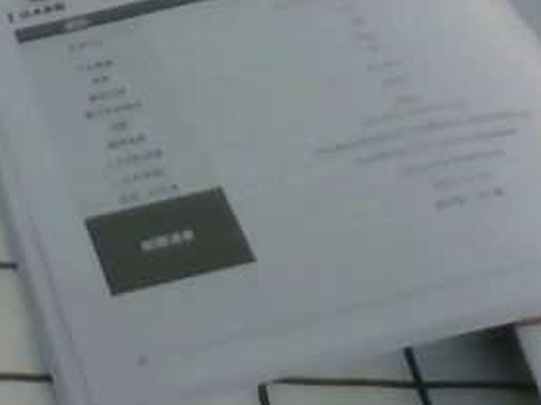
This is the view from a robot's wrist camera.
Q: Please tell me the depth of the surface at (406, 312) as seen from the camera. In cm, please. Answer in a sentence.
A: From the lens, the surface at (406, 312) is about 33.2 cm away.
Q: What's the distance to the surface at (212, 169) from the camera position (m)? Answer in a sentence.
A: From where the picture was taken, the surface at (212, 169) is about 0.363 m away.
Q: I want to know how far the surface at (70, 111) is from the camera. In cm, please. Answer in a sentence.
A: In camera coordinates, the surface at (70, 111) has a depth of 37.7 cm.
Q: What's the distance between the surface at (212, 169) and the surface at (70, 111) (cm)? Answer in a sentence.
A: The estimated distance from the surface at (70, 111) to the surface at (212, 169) is 5.2 cm.
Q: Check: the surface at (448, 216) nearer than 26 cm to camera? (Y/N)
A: N
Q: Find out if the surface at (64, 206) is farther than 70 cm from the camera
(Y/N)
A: N
